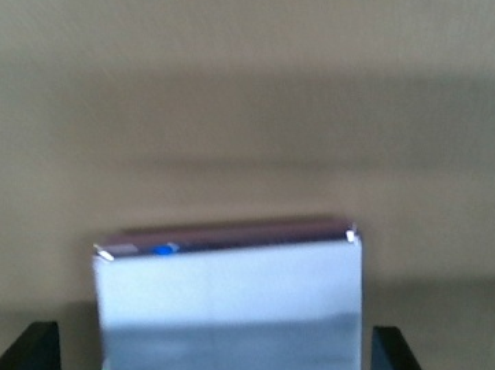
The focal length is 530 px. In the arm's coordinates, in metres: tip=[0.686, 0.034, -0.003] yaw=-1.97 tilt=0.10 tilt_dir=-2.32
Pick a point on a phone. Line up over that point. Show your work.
Phone: at (226, 351)
Where the gripper would land: (220, 339)
Error right in the picture ≈ 0.001 m
Error up in the picture ≈ -0.001 m
Picture right, in the arm's axes = (cos(yaw), sin(yaw)) = (cos(-1.97), sin(-1.97)) = (-0.389, -0.921)
Picture up, in the arm's axes = (-sin(yaw), cos(yaw)) = (0.921, -0.389)
Move = error right × picture right + error up × picture up = 0.001 × (-0.389, -0.921) + (-0.001) × (0.921, -0.389) = (-0.001, -0.001) m
Target = tip + move = (0.686, 0.034) + (-0.001, -0.001) = (0.685, 0.033) m
Distance to move = √((-0.001)² + (-0.001)²) = 0.001 m
Lined up to begin with (within 0.02 m)? 0.001 < 0.02, so yes
